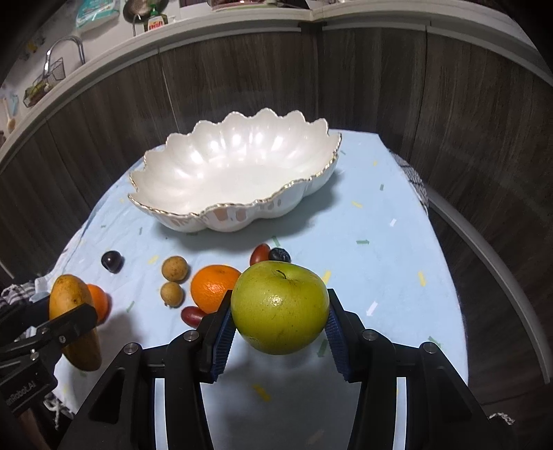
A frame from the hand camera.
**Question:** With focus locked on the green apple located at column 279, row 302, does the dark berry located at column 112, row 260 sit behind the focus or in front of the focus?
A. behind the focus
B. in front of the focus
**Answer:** A

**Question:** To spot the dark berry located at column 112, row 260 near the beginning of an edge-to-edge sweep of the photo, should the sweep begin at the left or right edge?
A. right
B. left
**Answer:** B

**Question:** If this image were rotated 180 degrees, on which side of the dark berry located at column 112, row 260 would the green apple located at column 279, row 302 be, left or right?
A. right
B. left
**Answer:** B

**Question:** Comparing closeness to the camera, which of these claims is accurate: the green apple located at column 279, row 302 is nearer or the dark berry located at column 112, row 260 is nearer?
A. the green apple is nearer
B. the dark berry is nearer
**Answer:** A

